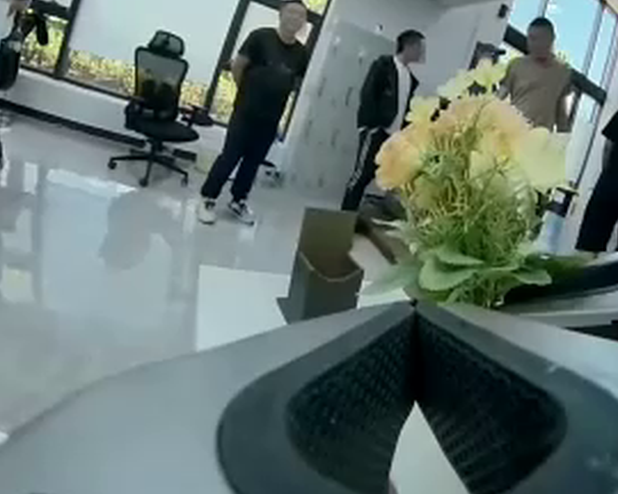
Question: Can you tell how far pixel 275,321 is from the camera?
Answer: 49.7 cm

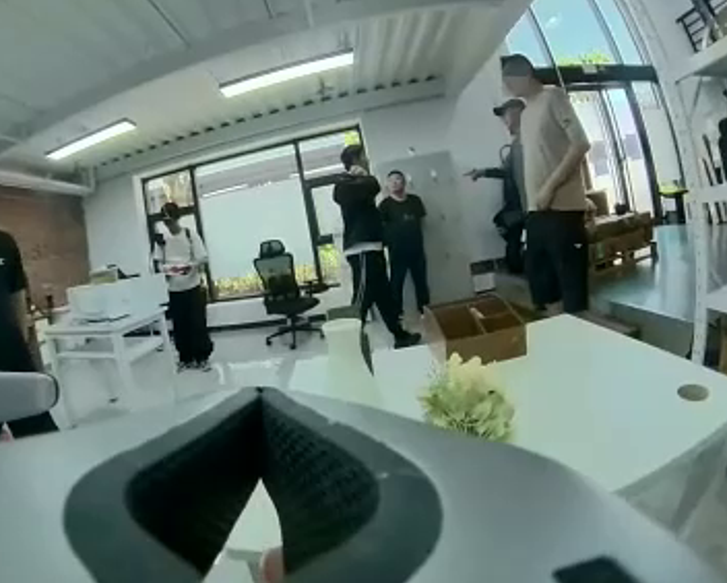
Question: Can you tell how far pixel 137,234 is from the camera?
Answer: 361.3 cm

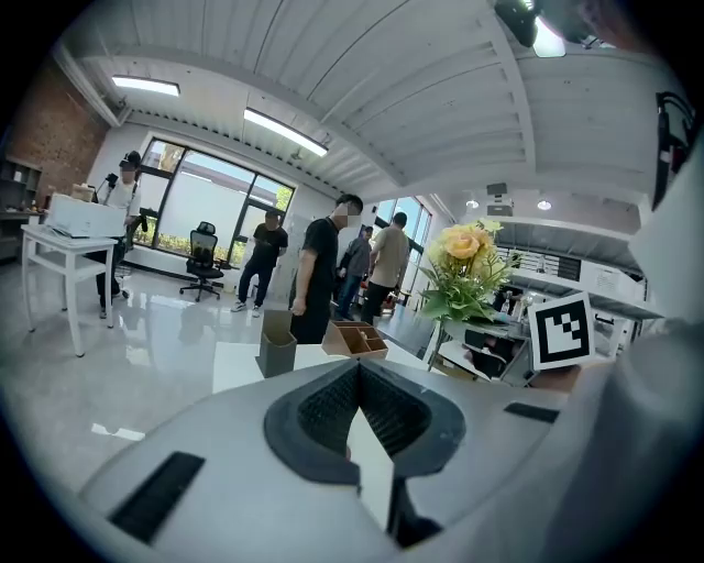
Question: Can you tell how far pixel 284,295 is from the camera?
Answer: 312.2 cm

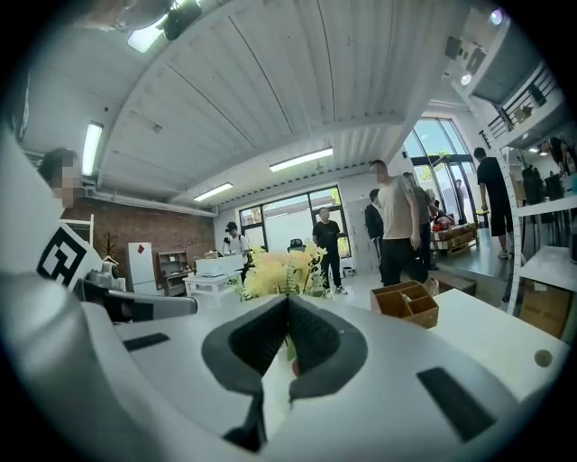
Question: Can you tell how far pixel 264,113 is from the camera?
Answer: 153.3 cm

